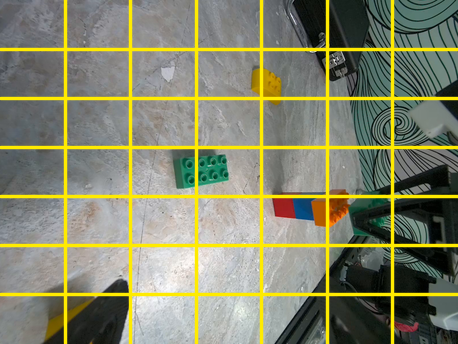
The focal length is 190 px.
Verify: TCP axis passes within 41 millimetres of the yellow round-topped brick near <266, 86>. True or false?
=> false
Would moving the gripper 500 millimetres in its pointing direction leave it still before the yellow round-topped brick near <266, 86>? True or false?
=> false
